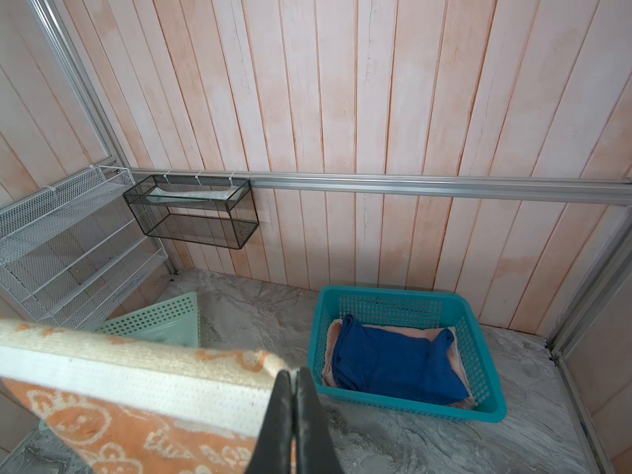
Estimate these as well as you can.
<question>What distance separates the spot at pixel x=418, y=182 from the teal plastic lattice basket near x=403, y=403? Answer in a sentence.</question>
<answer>It comes to 39.6 cm.</answer>
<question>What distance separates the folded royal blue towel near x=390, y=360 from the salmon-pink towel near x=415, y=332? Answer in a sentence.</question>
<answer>It comes to 10.5 cm.</answer>
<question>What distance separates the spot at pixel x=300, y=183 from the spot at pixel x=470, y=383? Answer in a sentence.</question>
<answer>It comes to 53.6 cm.</answer>
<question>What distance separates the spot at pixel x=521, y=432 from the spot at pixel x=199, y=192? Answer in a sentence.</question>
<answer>It comes to 82.6 cm.</answer>
